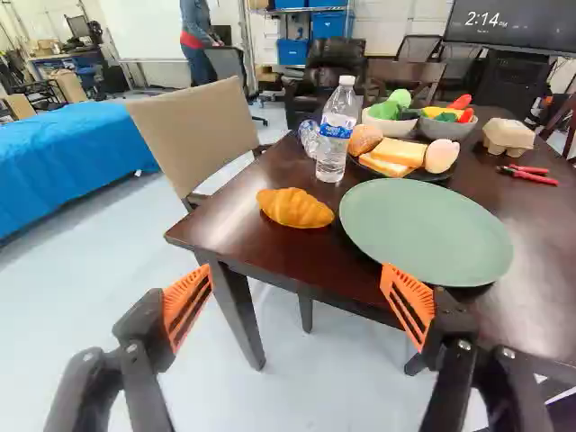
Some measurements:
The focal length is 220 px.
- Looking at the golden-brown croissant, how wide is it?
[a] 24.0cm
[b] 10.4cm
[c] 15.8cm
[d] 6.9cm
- [d]
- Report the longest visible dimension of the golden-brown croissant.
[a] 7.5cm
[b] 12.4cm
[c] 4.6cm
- [b]
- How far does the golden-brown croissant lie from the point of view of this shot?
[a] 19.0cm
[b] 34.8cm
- [b]
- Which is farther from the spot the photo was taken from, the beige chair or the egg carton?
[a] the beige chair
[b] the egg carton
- [a]
